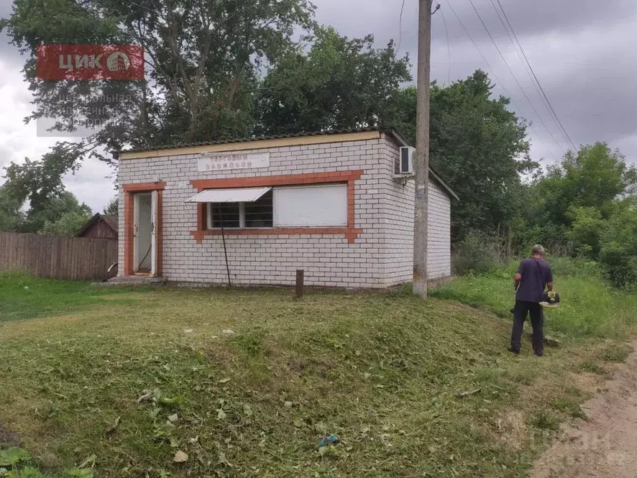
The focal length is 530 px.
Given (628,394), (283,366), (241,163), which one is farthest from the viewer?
(241,163)

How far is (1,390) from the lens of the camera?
3.87m

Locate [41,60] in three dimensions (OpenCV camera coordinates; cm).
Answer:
(-1067, -687, 2074)

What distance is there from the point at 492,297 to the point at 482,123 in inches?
611

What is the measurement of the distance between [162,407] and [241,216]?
8036 millimetres

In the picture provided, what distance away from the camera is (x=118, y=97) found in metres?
22.7

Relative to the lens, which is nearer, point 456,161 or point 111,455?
point 111,455

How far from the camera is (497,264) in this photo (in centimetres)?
1946

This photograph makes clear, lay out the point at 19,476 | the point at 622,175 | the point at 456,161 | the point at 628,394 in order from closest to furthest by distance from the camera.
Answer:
the point at 19,476 → the point at 628,394 → the point at 456,161 → the point at 622,175

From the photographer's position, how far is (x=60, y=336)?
5.49 m

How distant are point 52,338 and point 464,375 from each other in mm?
4724

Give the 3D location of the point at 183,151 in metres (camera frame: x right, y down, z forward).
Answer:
(-3.14, -2.05, 12.48)

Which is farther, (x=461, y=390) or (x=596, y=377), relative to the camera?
(x=596, y=377)

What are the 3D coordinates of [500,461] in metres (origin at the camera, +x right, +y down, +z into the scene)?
(1.51, 1.85, 4.39)

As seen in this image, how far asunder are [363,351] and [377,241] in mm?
4229

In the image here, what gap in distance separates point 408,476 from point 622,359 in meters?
5.99

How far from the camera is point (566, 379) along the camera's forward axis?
690cm

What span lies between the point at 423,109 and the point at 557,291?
22.5 ft

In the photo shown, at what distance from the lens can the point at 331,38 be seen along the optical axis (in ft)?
97.8

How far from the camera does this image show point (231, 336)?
5.73 m

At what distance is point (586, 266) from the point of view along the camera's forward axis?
63.8ft

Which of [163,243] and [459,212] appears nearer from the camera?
[163,243]

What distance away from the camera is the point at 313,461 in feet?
13.6
